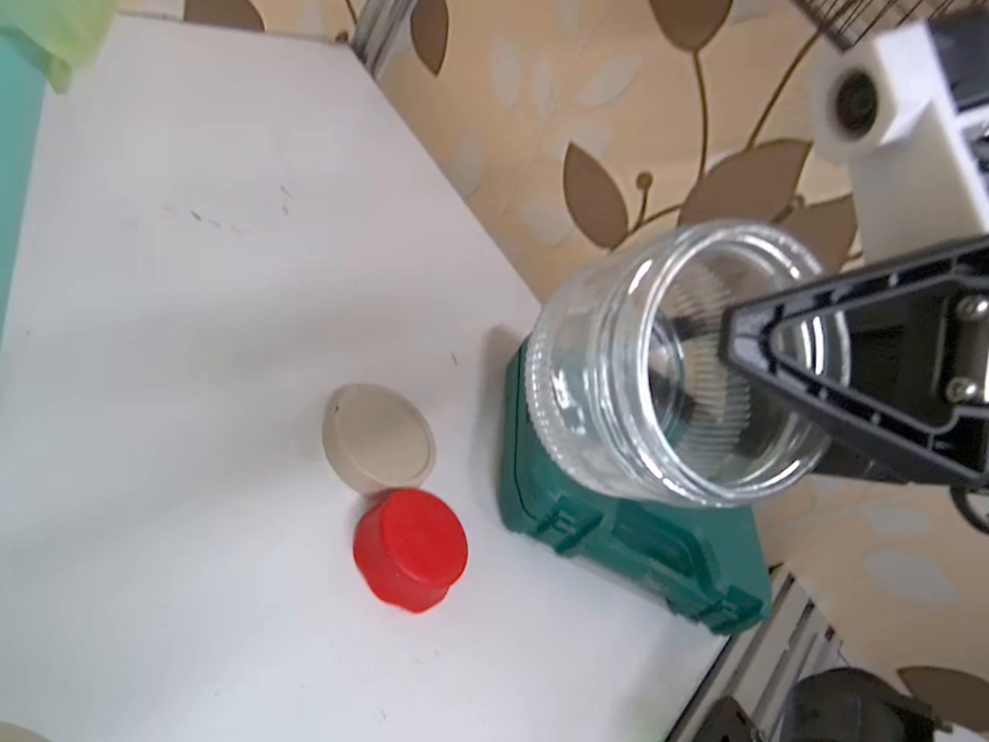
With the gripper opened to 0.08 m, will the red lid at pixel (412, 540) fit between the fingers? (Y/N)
Y.
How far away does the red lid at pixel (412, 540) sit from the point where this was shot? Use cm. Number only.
40.1
